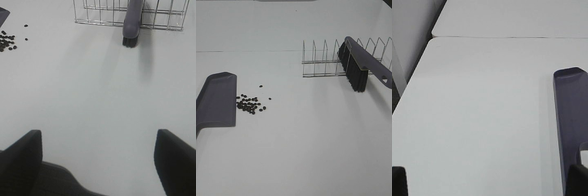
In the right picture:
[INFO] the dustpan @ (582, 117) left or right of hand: right
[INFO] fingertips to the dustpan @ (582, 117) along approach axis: 34.8 centimeters
